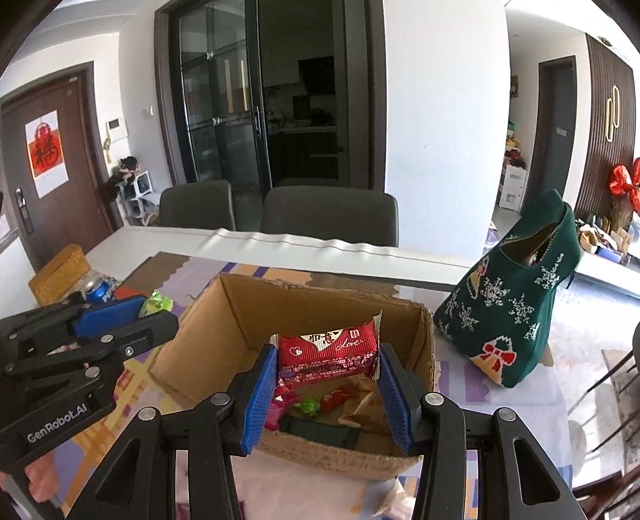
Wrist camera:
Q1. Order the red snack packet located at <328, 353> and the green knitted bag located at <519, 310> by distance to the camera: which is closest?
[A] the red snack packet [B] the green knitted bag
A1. [A] the red snack packet

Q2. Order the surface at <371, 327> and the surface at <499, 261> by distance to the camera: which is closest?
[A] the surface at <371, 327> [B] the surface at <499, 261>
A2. [A] the surface at <371, 327>

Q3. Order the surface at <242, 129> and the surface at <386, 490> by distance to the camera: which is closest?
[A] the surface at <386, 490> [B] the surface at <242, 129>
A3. [A] the surface at <386, 490>

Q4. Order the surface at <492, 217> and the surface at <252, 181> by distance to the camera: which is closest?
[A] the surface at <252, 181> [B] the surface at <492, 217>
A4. [A] the surface at <252, 181>

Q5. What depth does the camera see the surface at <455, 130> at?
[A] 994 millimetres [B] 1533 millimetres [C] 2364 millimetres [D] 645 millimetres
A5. [A] 994 millimetres

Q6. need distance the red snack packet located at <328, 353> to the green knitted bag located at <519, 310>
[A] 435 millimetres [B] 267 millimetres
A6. [B] 267 millimetres

